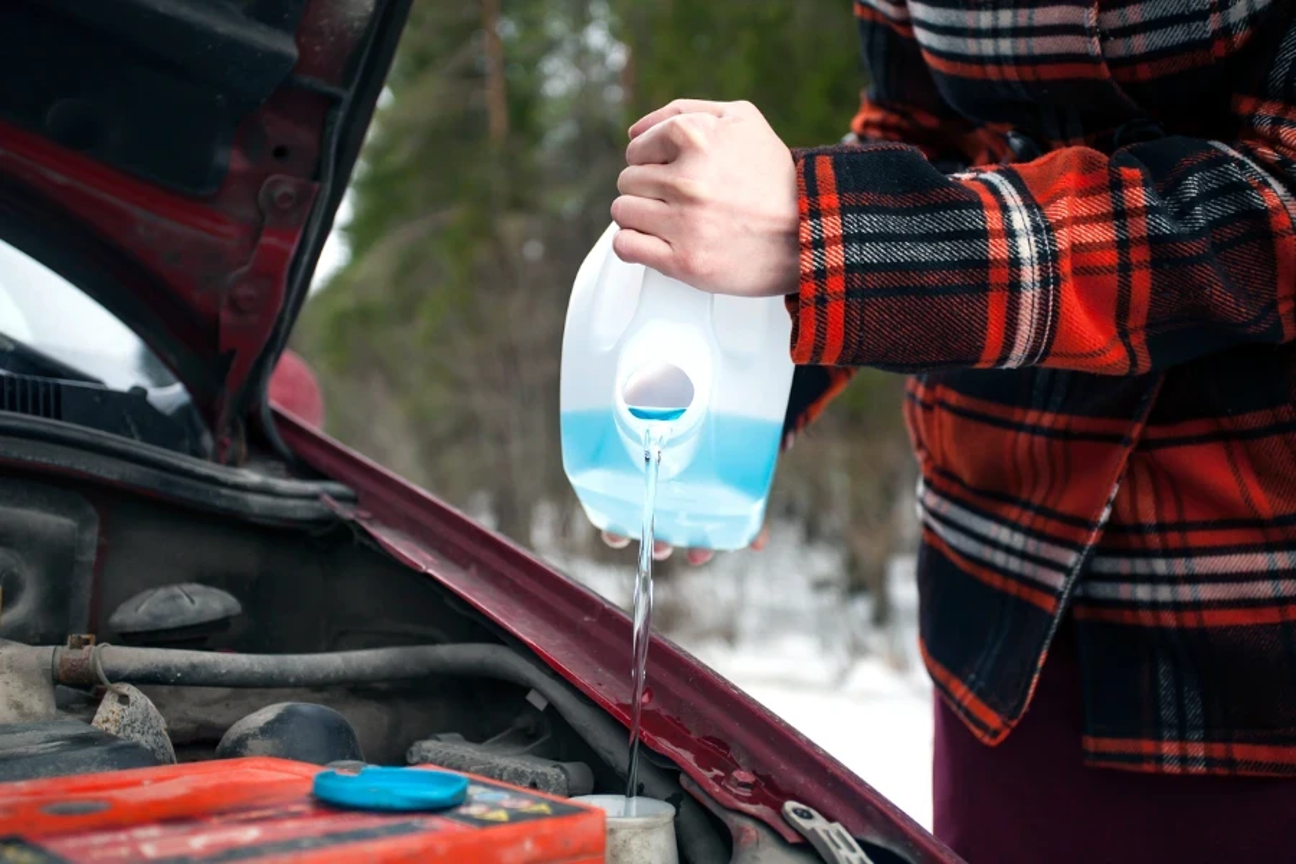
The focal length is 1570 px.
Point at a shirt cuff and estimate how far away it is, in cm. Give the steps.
Location: (821, 267)
Opposite edges: (818, 149), (821, 365)
Span in pixels = sqrt((821 - 818)**2 + (365 - 149)**2) = 216 px
Actual span ~ 10.4 cm
Depth = focal length * actual span / span in pixels = 1570 * 10.4 / 216 = 75.6 cm
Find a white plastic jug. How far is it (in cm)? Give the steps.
Location: (673, 395)
Opposite edges: (615, 228), (716, 547)
Span in pixels = sqrt((716 - 615)**2 + (547 - 228)**2) = 335 px
Actual span ~ 21.1 cm
Depth = focal length * actual span / span in pixels = 1570 * 21.1 / 335 = 98.9 cm
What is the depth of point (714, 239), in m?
0.743
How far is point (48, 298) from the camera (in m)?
1.067
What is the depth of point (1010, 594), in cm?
94.9
